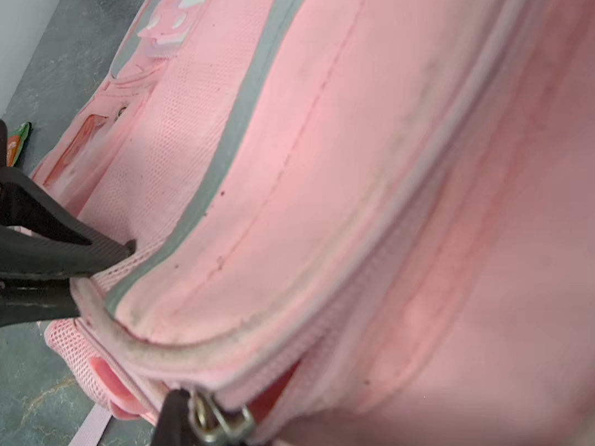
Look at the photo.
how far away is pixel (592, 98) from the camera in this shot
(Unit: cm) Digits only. 7.3
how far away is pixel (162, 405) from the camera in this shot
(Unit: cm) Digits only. 8.6
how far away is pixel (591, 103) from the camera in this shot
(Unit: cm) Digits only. 7.3
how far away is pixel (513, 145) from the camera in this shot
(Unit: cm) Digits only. 7.2
